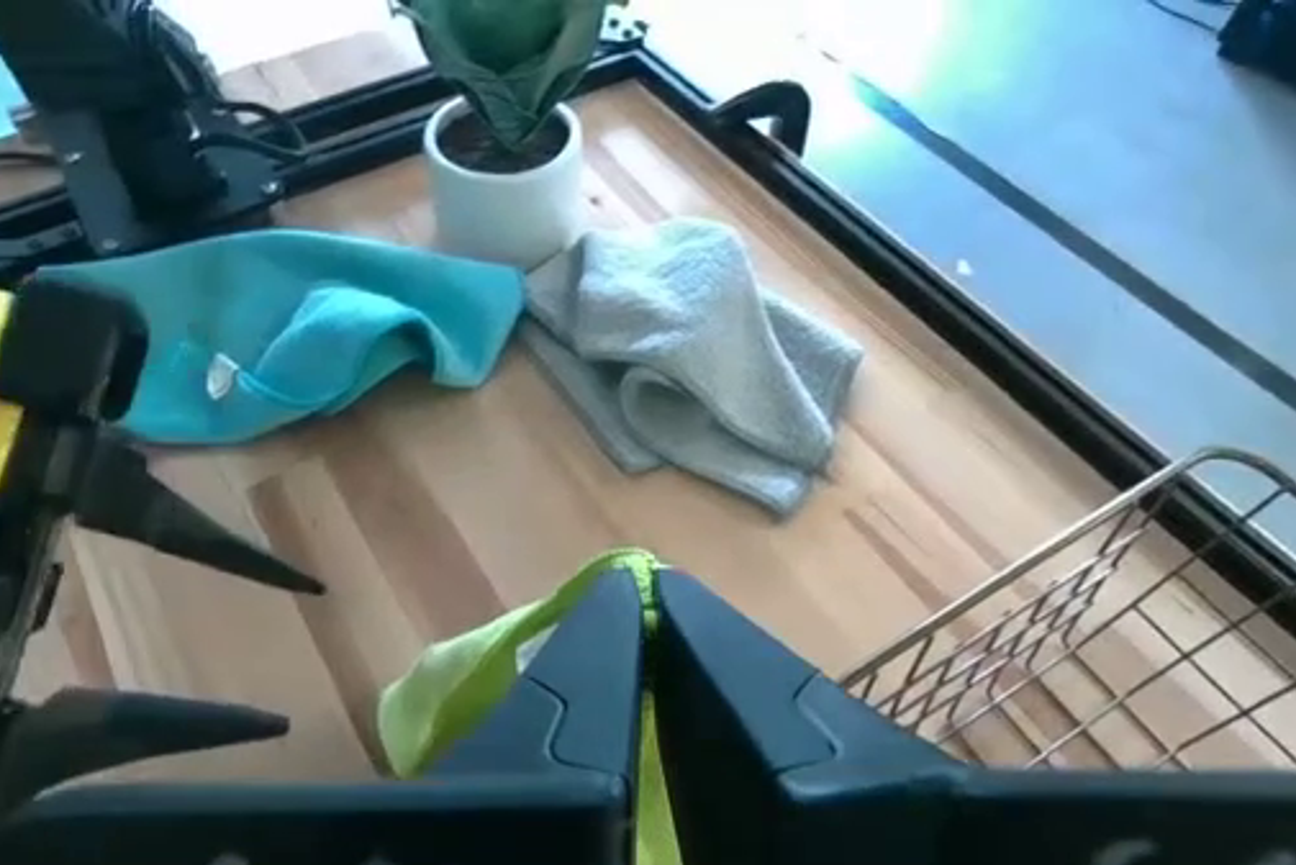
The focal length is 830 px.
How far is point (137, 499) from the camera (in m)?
0.238
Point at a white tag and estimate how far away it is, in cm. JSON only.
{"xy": [224, 370], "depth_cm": 46.6}
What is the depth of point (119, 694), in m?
0.239
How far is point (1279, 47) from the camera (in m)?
2.296
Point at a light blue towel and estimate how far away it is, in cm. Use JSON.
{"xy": [291, 311], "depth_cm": 49.0}
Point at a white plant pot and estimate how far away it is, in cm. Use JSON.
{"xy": [509, 214], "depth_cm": 51.8}
